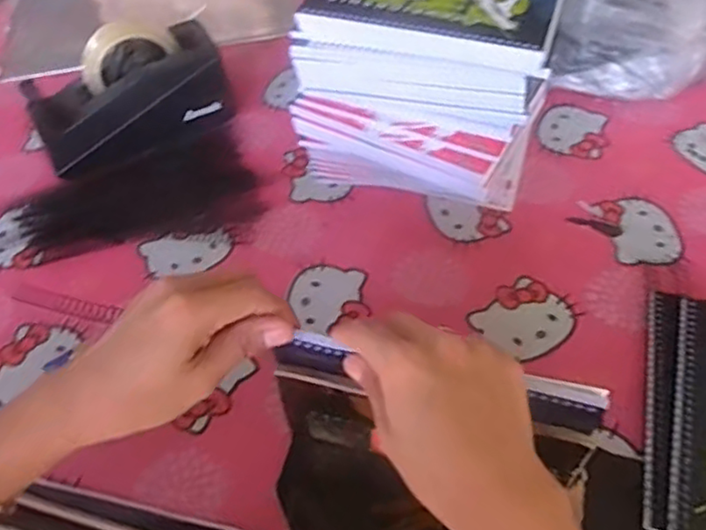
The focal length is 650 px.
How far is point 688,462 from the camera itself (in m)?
0.468

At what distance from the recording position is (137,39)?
65.8 centimetres

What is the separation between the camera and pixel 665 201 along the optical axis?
632 mm

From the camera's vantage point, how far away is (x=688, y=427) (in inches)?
18.90

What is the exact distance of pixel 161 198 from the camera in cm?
66.8

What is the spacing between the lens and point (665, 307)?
54.9cm

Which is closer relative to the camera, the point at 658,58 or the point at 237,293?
the point at 237,293

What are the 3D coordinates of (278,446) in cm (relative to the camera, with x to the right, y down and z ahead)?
(-5.6, 13.6, 51.0)

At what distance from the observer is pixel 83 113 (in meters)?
0.657

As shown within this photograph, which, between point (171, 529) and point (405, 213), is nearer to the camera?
point (171, 529)

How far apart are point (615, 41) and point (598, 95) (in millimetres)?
65

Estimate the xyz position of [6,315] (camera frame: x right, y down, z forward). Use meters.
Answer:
(-0.313, 0.043, 0.600)

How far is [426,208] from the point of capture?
2.120 feet

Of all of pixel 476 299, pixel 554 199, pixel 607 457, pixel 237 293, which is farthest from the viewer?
pixel 554 199

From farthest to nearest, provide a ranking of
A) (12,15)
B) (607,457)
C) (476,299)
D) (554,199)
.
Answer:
(12,15) > (554,199) > (476,299) > (607,457)

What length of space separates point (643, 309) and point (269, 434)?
330 mm

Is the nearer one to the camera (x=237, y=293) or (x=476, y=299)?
(x=237, y=293)

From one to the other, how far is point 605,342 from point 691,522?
14.7 centimetres

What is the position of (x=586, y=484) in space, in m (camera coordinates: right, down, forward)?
(0.172, 0.158, 0.488)

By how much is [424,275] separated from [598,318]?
0.510 feet

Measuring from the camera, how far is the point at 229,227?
644mm

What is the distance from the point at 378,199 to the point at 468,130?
13.9 cm

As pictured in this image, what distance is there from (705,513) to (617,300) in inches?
7.14
